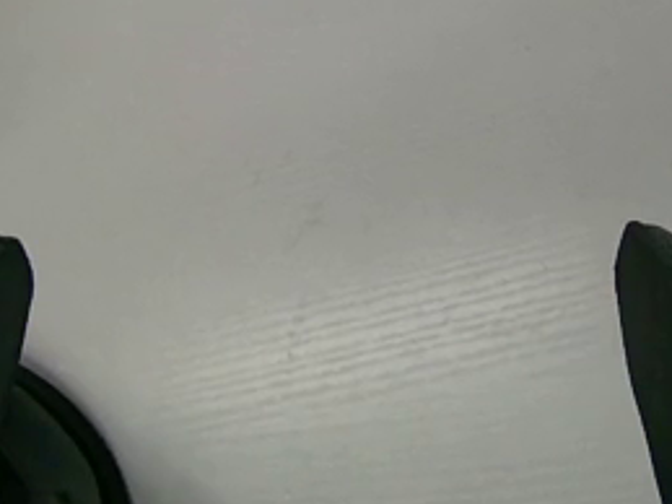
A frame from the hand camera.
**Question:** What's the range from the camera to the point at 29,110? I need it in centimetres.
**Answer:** 52 cm.

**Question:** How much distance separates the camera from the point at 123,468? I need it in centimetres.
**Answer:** 47 cm.

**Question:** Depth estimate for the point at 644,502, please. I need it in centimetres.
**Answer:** 37 cm.

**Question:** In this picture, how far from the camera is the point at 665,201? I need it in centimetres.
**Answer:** 38 cm.

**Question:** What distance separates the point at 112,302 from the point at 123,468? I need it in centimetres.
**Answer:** 7 cm.

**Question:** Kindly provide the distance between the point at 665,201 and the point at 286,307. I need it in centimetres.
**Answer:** 16 cm.

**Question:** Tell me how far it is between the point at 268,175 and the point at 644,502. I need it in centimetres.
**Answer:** 20 cm.

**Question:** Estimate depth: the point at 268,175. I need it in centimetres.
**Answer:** 45 cm.

